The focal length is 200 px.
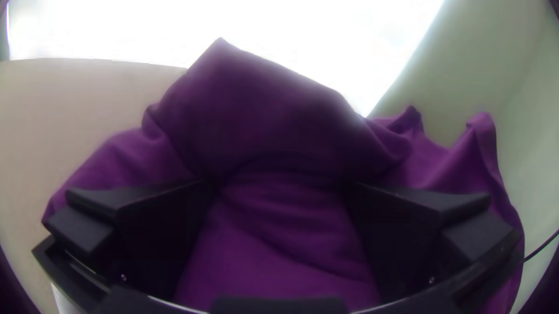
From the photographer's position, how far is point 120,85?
0.166 metres

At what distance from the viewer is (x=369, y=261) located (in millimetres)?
69

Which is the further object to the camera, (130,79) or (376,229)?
(130,79)

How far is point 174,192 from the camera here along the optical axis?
0.062m

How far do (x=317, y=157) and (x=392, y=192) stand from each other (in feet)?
0.117

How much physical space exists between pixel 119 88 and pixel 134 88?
0.021 m

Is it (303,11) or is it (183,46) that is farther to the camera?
(303,11)

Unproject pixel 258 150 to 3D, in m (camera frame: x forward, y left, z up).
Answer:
(0.084, 0.009, -0.007)

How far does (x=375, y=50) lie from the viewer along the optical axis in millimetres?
480

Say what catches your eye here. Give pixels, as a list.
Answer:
- cloth [280,232]

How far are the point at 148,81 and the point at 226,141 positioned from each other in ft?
0.559

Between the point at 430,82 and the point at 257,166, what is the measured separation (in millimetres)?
569

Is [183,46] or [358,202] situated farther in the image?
[183,46]

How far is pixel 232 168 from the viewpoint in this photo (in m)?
0.086

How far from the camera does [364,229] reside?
0.248ft

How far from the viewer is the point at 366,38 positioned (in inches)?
17.92

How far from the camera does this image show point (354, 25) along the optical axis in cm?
43.0

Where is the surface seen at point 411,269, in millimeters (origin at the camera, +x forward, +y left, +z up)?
(45, -44, -46)
